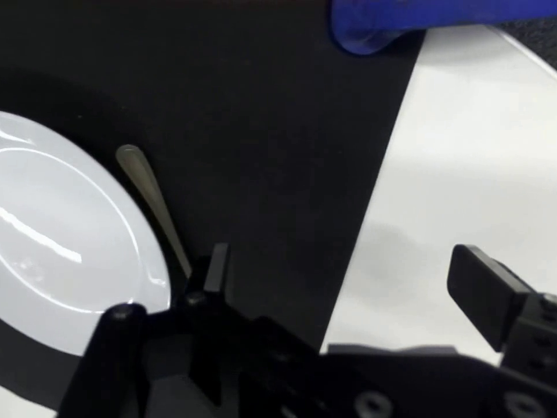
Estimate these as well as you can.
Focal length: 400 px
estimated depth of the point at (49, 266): 28.6 centimetres.
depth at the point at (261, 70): 18.0 centimetres.
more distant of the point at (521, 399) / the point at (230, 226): The point at (230, 226).
